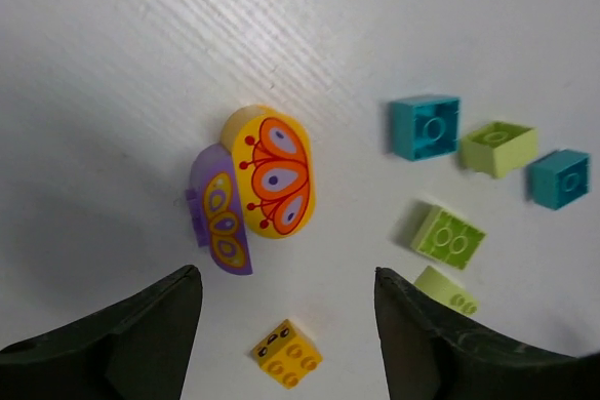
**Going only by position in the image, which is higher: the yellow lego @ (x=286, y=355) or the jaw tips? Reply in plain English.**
In the image, the jaw tips appear higher than the yellow lego @ (x=286, y=355).

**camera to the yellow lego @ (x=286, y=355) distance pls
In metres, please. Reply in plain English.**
Somewhere near 0.257 metres.

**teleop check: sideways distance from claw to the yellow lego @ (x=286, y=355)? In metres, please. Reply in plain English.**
It's 0.004 metres to the left.

